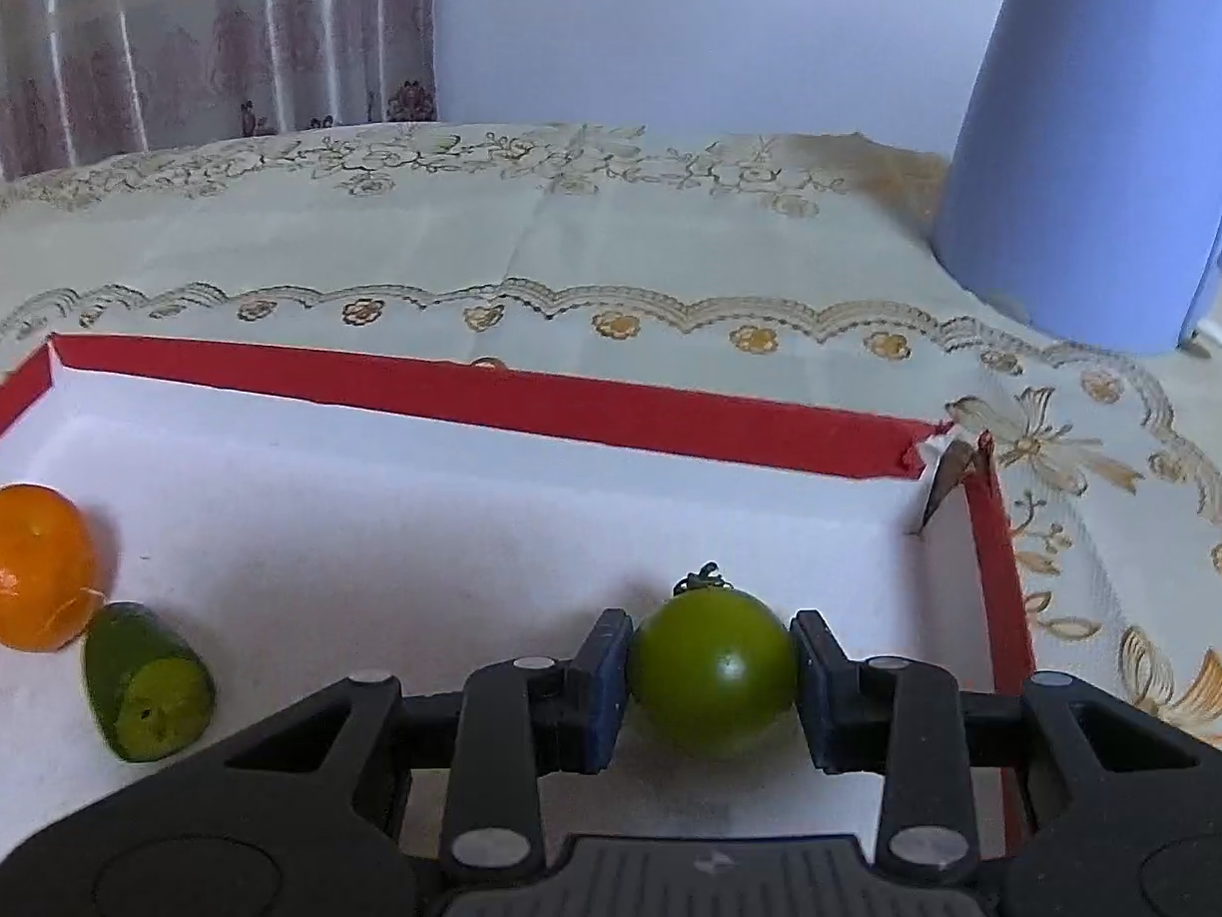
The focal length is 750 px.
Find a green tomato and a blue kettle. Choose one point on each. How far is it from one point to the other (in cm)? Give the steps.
Green tomato: pixel (709, 660), depth: about 12.0 cm
Blue kettle: pixel (1097, 215), depth: about 28.8 cm
Difference across the image: about 22.0 cm
Depth difference = 28.8 - 12.0 = 16.8 cm
Straight-line distance = sqrt(difference across the image^2 + depth difference^2) = sqrt(22.0^2 + 16.8^2) = 27.7 cm
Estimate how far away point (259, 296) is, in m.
0.283
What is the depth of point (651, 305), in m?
0.297
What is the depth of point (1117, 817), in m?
0.055
